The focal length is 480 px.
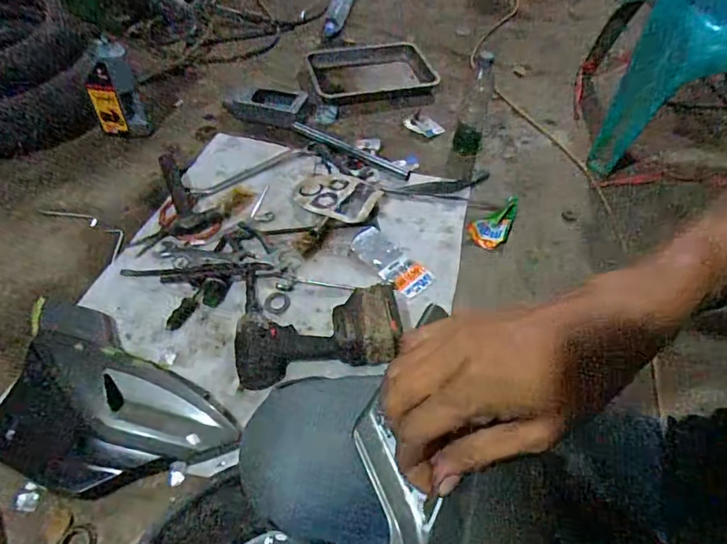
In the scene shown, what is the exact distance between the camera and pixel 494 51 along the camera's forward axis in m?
1.508

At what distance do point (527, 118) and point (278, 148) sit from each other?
68.9 cm

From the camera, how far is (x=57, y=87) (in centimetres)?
104.4

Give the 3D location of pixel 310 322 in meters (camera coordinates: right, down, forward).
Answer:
(-0.094, 0.089, 0.838)

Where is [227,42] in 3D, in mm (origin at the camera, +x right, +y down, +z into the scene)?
(-447, -756, 1568)

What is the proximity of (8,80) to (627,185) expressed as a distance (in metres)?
1.383

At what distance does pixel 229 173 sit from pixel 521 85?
0.875 metres

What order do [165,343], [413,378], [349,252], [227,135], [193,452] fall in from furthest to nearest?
1. [227,135]
2. [349,252]
3. [165,343]
4. [193,452]
5. [413,378]

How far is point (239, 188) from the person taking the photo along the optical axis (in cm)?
107.1

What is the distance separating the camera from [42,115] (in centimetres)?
103.5

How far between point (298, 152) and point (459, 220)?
42.7 centimetres

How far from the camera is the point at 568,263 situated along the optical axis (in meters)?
0.958

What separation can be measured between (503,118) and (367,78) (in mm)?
455

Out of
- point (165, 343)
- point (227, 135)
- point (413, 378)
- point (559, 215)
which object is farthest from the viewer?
point (227, 135)

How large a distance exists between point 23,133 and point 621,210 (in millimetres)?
1322

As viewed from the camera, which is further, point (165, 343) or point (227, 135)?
point (227, 135)

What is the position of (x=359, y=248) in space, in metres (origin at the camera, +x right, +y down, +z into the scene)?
(-0.007, -0.046, 0.940)

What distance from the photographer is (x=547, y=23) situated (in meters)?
1.612

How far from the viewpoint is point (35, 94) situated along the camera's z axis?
1.026m

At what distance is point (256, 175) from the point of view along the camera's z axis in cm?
111.0

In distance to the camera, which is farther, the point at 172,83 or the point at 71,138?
the point at 172,83

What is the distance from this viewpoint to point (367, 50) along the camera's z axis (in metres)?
1.437

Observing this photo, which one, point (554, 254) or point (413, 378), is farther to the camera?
point (554, 254)
